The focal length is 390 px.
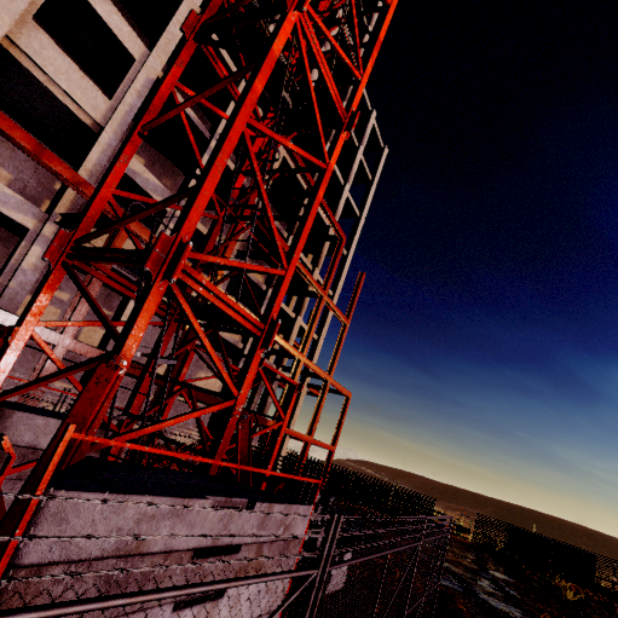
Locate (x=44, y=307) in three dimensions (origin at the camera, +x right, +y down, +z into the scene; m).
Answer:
(-3.97, 0.02, 6.07)

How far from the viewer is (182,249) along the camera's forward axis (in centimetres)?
506

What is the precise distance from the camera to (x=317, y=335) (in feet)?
103

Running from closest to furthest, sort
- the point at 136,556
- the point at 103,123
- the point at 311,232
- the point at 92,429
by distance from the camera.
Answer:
the point at 136,556 → the point at 92,429 → the point at 103,123 → the point at 311,232

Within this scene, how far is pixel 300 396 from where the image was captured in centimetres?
2942

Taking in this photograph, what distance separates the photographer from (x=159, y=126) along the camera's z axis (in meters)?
20.4

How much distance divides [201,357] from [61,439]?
832cm

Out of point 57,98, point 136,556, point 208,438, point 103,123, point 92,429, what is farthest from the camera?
point 103,123

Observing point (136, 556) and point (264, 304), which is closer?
point (136, 556)

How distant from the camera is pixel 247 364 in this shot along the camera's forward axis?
6700mm

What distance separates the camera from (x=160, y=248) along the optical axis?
5.01m

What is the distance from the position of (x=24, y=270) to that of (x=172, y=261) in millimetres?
11447

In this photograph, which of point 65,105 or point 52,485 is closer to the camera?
point 52,485

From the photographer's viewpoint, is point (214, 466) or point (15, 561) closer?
point (15, 561)

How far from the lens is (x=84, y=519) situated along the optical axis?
9.63 ft

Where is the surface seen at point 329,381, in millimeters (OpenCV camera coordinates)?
(1384, 4790, 24718)

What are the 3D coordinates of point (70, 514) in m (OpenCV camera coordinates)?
(-1.76, 1.53, 2.85)

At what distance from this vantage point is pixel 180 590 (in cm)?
177

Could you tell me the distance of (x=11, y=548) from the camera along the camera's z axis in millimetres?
2575

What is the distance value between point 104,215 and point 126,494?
11.8 m

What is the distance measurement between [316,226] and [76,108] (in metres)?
18.8

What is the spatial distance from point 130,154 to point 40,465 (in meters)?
5.34

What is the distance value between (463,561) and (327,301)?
1734cm
